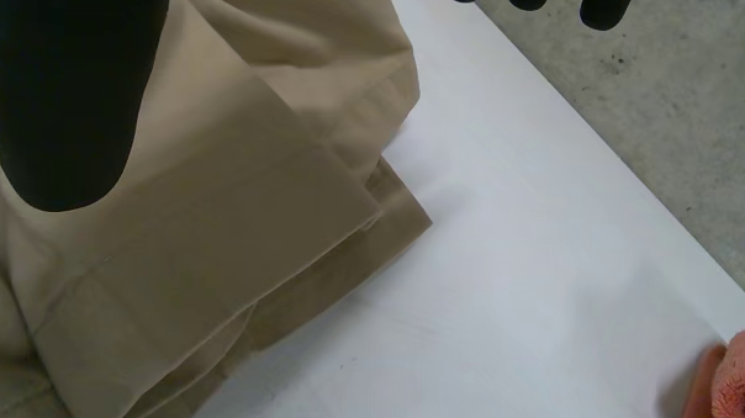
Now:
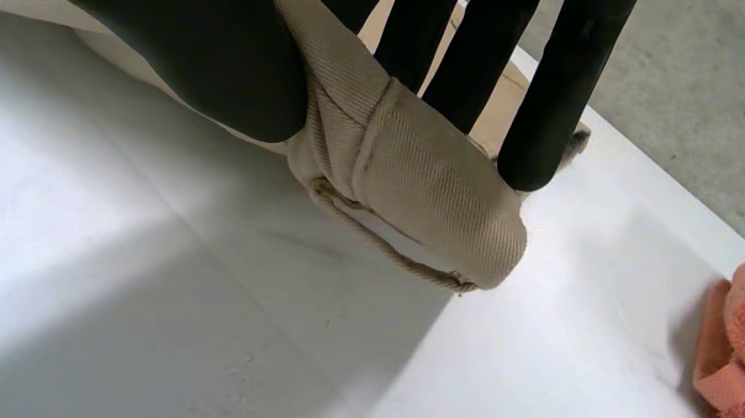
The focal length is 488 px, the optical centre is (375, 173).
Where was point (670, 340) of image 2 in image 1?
[657, 403]
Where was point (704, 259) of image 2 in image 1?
[705, 319]
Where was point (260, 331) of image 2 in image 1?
[280, 368]
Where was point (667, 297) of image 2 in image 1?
[661, 358]
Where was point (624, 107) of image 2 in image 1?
[645, 154]
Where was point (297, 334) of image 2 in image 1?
[311, 374]
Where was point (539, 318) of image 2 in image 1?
[533, 372]
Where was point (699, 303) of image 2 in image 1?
[692, 366]
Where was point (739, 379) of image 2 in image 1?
out of view
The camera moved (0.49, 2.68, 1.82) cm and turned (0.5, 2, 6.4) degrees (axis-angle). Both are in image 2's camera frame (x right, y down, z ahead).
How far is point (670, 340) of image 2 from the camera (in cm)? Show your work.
In image 1: (657, 403)
Lens distortion: small
With the camera's turn undone = (657, 403) rotated by (-0.5, -2, -6.4) degrees = (659, 372)
Disparity in y = 372 - 340 = 32 px
Pixels from centre = 372 - 173 = 199 px
Depth = (focal length * move down - pixels from centre * move ahead) / disparity = (488 * 2.68 - 199 * 1.82) / 32 = (1307.84 - 362.18) / 32 = 945.66 / 32 = 29.6 cm
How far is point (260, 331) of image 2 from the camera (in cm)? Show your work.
In image 1: (280, 368)
Lens distortion: small
With the camera's turn undone = (280, 368) rotated by (-0.5, -2, -6.4) degrees = (285, 385)
Disparity in y = 385 - 331 = 54 px
Pixels from centre = 385 - 173 = 212 px
Depth = (focal length * move down - pixels from centre * move ahead) / disparity = (488 * 2.68 - 212 * 1.82) / 54 = (1307.84 - 385.84) / 54 = 922 / 54 = 17.1 cm
